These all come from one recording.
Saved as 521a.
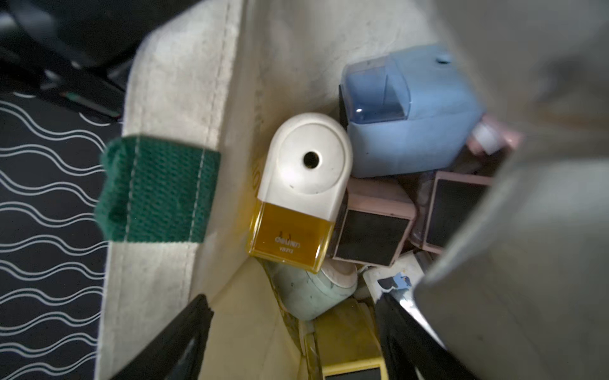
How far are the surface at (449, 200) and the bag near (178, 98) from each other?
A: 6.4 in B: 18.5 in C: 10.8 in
A: 6.4 in
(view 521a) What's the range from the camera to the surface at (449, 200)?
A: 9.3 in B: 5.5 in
B: 5.5 in
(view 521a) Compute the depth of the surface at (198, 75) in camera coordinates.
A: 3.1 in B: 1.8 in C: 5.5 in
A: 3.1 in
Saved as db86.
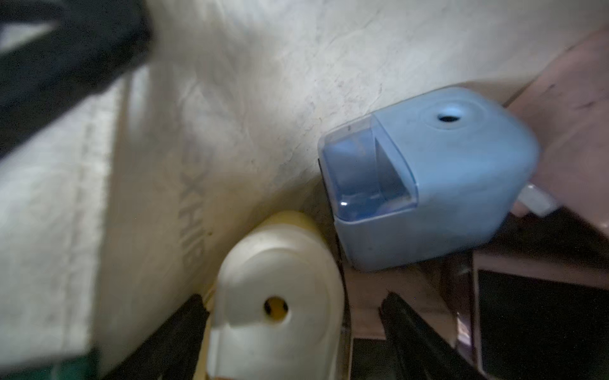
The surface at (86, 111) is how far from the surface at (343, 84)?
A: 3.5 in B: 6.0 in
A: 3.5 in
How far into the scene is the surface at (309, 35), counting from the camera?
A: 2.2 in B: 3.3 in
B: 3.3 in
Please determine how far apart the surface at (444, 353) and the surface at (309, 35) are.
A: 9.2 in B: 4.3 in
B: 4.3 in
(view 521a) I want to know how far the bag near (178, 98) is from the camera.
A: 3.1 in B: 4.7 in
A: 3.1 in
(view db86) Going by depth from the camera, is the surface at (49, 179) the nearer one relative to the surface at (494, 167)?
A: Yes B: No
A: Yes
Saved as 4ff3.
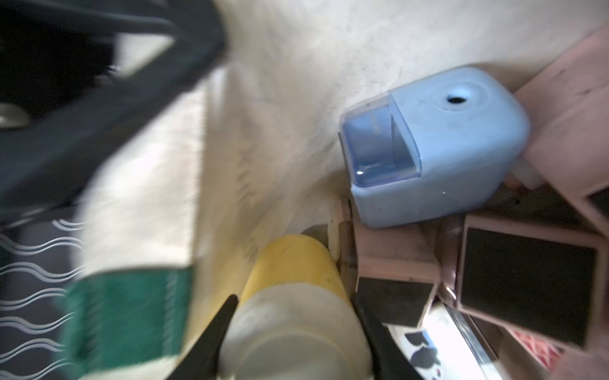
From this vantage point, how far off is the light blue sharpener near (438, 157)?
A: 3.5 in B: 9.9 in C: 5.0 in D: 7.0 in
A: 3.5 in
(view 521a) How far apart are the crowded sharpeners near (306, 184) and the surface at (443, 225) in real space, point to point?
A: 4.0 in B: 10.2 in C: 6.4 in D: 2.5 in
A: 4.0 in
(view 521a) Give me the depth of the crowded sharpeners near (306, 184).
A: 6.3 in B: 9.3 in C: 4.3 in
C: 4.3 in
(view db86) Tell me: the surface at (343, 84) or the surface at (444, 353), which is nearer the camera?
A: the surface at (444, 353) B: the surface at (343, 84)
A: the surface at (444, 353)
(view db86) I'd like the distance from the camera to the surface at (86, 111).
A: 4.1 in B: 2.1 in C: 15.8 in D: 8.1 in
B: 2.1 in
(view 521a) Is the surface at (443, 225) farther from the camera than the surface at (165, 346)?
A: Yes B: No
A: Yes
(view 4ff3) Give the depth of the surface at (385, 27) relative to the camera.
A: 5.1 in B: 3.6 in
B: 3.6 in
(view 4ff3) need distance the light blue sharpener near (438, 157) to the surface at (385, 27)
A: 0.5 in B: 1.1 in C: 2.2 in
C: 2.2 in
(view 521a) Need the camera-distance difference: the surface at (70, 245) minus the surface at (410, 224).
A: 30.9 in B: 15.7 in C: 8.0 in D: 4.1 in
C: 8.0 in
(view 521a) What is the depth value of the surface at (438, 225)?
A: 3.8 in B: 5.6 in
B: 5.6 in
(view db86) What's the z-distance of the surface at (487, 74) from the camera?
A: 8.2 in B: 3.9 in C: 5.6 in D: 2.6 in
B: 3.9 in
